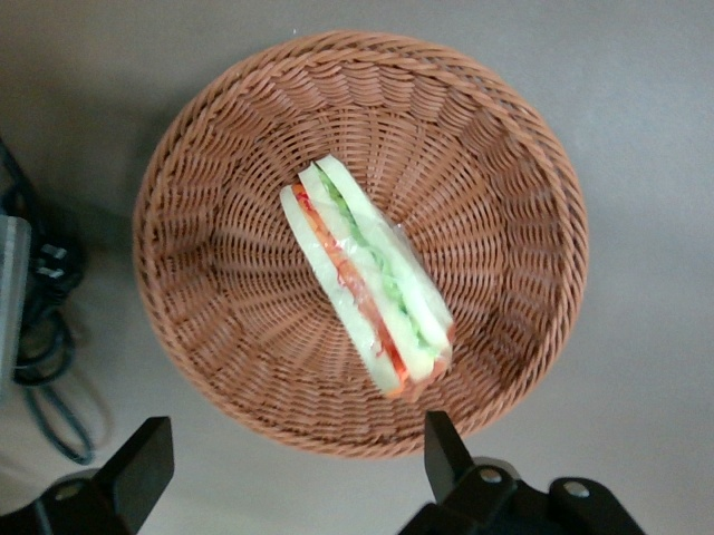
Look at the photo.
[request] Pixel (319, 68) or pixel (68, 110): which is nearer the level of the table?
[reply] pixel (68, 110)
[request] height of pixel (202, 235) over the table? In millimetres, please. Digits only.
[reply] 20
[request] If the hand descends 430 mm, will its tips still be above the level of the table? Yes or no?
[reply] no
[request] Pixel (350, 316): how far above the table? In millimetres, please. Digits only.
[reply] 104
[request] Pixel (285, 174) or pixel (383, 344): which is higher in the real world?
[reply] pixel (383, 344)
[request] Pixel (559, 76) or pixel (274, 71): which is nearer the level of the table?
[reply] pixel (559, 76)
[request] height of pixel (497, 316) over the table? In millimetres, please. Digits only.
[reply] 16
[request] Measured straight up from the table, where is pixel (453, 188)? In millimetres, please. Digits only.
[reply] 17
